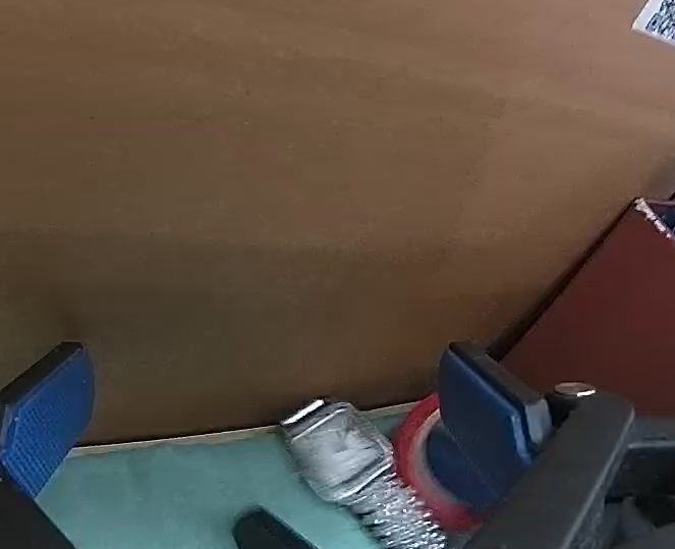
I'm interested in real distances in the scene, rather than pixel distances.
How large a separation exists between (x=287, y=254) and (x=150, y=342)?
37mm

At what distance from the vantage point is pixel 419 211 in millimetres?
174

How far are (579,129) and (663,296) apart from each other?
0.071 m

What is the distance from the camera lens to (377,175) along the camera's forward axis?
0.157 m

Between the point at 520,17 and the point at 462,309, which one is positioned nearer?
the point at 520,17

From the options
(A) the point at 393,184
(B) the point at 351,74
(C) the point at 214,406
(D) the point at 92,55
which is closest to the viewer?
(D) the point at 92,55

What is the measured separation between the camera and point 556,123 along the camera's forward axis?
0.563 feet

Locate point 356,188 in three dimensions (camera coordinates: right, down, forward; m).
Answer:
(0.004, -0.018, 0.157)

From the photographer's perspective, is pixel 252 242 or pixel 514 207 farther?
pixel 514 207

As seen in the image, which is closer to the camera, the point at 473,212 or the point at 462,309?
the point at 473,212

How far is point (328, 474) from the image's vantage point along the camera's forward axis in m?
0.214

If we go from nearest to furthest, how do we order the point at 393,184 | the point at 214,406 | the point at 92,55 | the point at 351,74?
1. the point at 92,55
2. the point at 351,74
3. the point at 393,184
4. the point at 214,406

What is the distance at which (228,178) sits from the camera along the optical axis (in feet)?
0.451

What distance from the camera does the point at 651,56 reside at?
0.169 m

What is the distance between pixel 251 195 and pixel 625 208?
0.135m

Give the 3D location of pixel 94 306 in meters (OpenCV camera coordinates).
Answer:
(-0.049, 0.007, 0.150)

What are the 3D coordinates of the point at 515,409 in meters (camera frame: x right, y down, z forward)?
(0.027, 0.021, 0.114)

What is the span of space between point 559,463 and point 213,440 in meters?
0.147

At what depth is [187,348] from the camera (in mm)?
177

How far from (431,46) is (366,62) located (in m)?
0.014

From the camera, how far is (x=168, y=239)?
0.143 m

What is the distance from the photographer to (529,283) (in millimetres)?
234

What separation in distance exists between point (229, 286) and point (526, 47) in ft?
0.265
